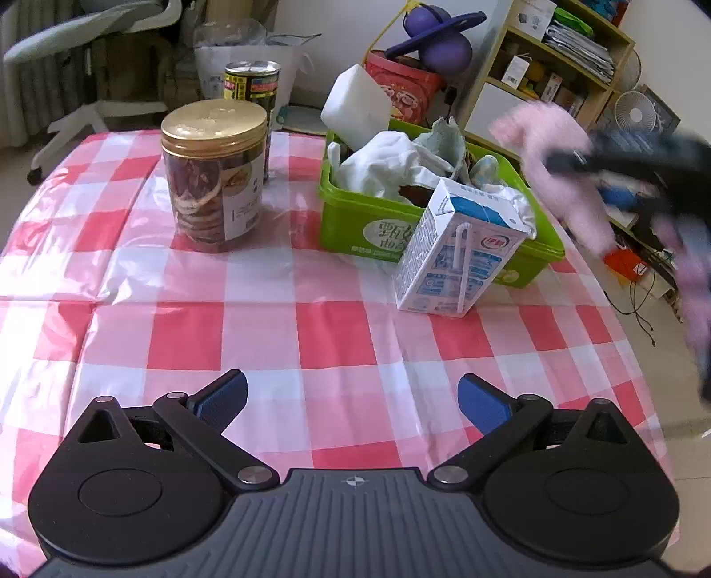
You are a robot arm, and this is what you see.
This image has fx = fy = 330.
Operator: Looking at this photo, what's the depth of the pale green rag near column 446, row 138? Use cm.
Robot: 27.9 cm.
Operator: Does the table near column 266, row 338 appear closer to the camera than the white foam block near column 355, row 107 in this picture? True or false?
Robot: True.
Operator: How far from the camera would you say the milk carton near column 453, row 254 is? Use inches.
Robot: 8.7 in.
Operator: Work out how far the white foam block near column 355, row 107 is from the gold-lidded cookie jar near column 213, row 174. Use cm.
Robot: 16.4 cm.
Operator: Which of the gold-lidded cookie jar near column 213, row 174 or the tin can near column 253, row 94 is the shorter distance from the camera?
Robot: The gold-lidded cookie jar.
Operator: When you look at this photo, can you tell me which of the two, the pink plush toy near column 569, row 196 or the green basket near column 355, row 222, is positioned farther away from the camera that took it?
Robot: The green basket.
